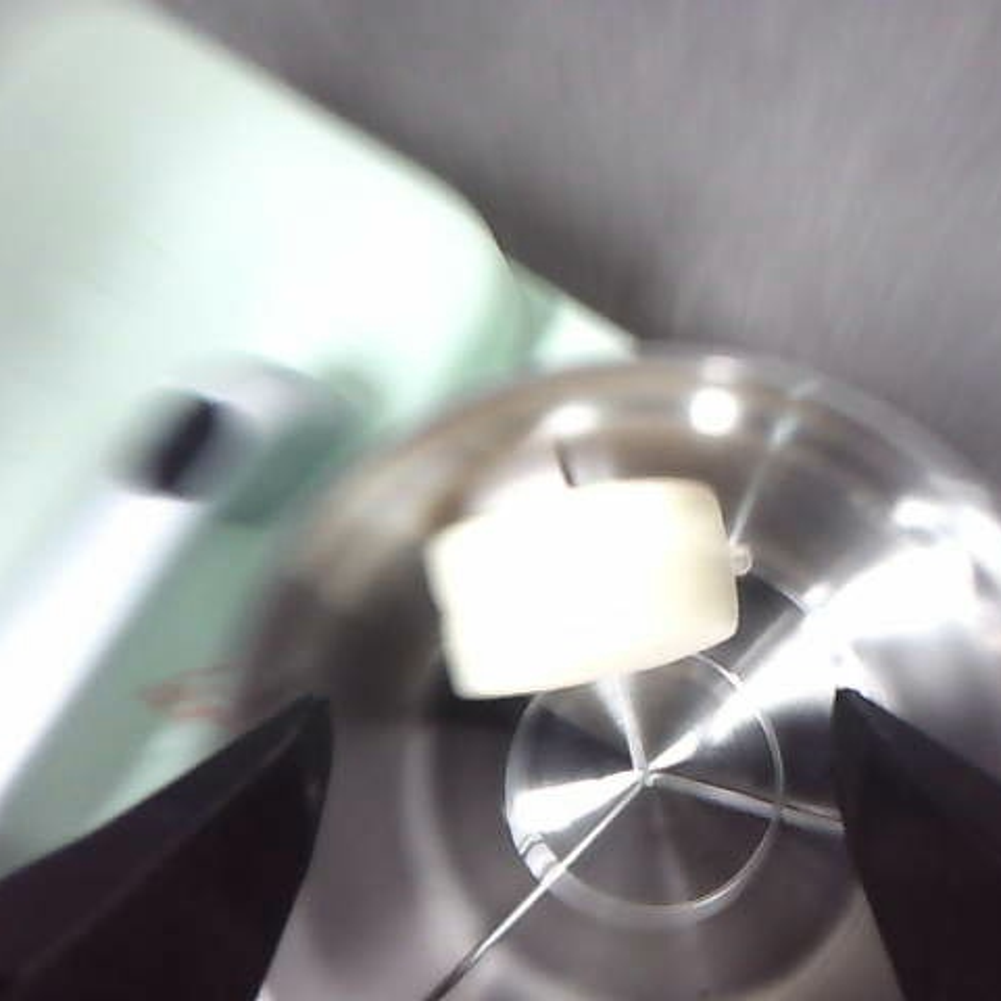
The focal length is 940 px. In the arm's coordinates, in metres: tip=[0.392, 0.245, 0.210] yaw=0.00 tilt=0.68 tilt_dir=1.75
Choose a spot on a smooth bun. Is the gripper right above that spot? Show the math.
Smooth bun: pixel (584, 584)
Going straight down, the gripper lands at: (634, 750)
Offset right in the image ≈ -0.005 m
Offset up in the image ≈ 0.027 m
Image right, in the arm's axes = (cos(yaw), sin(yaw)) = (cos(0.00), sin(0.00)) = (1.000, 0.000)
Image up, in the arm's axes = (-sin(yaw), cos(yaw)) = (0.000, 1.000)
Move = offset right × image right + offset up × image up = -0.005 × (1.000, 0.000) + 0.027 × (0.000, 1.000) = (-0.005, 0.027) m
Target = tip + move = (0.392, 0.245) + (-0.005, 0.027) = (0.387, 0.272) m
Distance to move = √((-0.005)² + 0.027²) = 0.027 m
Lined up (within 0.02 m)? 0.027 ≥ 0.02, so no
